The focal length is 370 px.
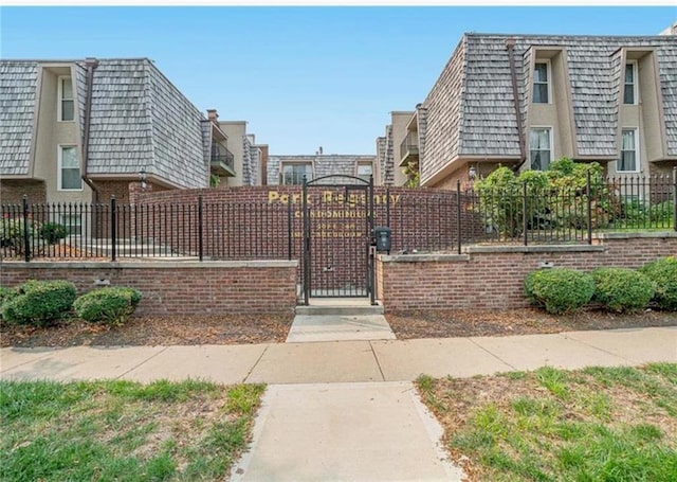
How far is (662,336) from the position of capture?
5.59 metres

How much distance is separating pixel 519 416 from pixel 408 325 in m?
3.11

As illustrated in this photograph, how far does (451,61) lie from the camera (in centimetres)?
1412

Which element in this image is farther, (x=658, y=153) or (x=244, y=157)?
(x=244, y=157)

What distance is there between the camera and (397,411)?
3408 millimetres

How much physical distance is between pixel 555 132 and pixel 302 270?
10.6 m

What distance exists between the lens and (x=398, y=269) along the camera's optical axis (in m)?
7.16

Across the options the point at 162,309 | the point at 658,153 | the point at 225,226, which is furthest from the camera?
the point at 658,153

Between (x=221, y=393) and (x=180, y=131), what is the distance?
1527cm

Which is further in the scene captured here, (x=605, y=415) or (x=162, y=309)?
(x=162, y=309)

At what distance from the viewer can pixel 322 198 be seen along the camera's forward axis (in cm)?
934

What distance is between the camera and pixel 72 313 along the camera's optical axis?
6727 mm

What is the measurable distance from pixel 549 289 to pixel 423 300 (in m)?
2.16

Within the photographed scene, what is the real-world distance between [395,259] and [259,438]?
4.65m

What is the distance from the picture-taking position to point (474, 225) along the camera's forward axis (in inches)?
370

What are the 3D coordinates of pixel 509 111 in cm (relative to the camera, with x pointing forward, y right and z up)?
(1250, 572, 432)

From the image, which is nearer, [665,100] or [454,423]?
[454,423]

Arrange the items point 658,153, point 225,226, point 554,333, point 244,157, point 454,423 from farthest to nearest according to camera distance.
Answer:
point 244,157, point 658,153, point 225,226, point 554,333, point 454,423

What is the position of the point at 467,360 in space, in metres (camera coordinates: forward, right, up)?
(4.72, 1.63, -1.51)

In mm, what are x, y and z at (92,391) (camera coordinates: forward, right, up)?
(3918, -2582, -1577)

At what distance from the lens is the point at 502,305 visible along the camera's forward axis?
7.25m

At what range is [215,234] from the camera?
9.23 metres

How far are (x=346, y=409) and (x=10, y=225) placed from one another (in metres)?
9.01
